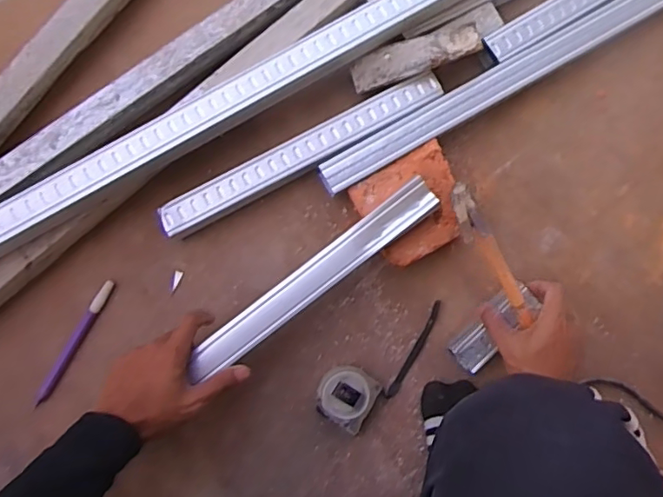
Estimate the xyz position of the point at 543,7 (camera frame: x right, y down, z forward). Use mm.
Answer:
(250, -284, 642)

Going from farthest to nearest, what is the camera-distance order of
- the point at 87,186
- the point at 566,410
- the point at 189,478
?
1. the point at 189,478
2. the point at 87,186
3. the point at 566,410

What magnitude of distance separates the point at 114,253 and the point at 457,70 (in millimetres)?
441

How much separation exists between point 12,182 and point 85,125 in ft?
0.31

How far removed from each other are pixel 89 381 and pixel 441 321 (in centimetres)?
39.8

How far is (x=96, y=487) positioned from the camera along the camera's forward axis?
1.456 feet

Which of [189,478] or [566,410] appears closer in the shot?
[566,410]

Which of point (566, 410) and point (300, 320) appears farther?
point (300, 320)

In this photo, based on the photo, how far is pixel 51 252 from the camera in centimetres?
59.8

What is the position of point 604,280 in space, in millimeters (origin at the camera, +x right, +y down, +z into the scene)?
(328, 38, 652)

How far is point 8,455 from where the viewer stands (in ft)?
1.99

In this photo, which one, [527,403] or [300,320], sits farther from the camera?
[300,320]

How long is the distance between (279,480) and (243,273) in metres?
0.23

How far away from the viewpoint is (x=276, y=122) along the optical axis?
2.127 feet

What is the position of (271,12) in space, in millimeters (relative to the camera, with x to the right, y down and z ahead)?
(-66, -263, 623)

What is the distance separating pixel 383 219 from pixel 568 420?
0.33 metres

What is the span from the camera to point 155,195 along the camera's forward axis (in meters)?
0.63

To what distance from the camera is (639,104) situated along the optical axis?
2.196 ft

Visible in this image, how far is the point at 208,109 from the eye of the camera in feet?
1.87

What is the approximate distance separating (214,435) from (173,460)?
0.166 feet

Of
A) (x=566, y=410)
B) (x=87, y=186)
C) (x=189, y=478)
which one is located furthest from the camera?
(x=189, y=478)

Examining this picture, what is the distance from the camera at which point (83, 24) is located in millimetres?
611

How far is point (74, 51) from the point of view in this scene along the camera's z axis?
0.62 metres
